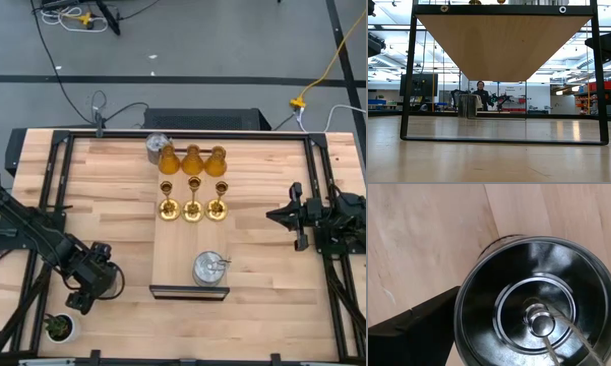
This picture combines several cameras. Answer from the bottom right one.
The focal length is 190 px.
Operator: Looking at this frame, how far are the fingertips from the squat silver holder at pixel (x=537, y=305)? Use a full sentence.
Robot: Distance from the claw tips to the squat silver holder at pixel (x=537, y=305) is estimated at 2.9 cm.
